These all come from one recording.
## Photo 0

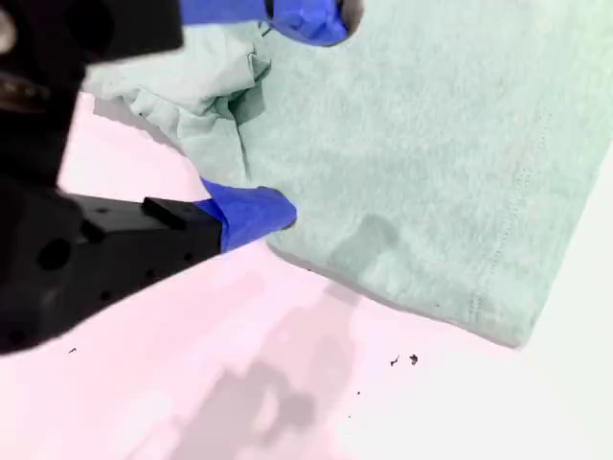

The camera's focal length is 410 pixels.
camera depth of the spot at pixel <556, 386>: 12.2cm
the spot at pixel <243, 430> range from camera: 15.3cm
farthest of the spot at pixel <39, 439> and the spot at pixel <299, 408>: the spot at pixel <39, 439>
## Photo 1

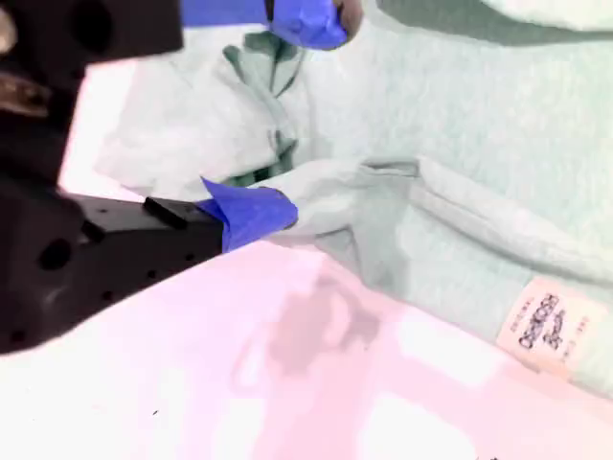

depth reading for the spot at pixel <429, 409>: 14.6cm
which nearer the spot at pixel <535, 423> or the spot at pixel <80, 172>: the spot at pixel <535, 423>
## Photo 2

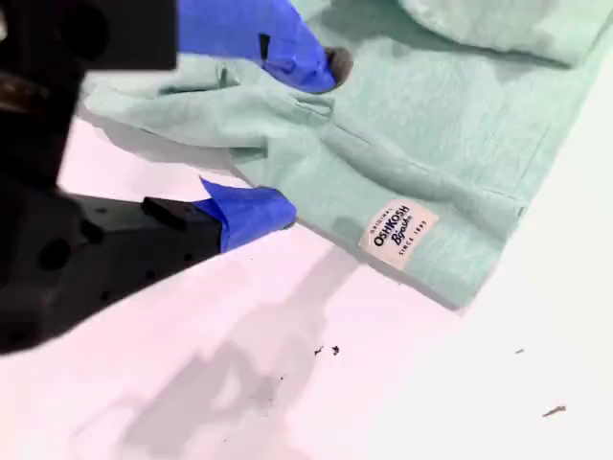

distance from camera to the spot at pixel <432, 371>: 13.7cm
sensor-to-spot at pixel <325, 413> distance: 14.2cm
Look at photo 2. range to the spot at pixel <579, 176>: 14.4cm
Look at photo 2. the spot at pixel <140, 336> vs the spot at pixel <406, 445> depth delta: 4.4cm
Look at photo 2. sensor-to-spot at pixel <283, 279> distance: 16.4cm
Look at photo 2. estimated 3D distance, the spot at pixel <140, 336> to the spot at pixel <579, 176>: 18.1cm
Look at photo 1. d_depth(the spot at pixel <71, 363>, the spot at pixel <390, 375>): 12.8cm
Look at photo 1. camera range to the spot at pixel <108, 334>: 25.9cm
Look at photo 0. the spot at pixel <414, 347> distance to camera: 14.0cm
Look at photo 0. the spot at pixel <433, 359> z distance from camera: 13.6cm
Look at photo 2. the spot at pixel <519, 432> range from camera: 12.3cm
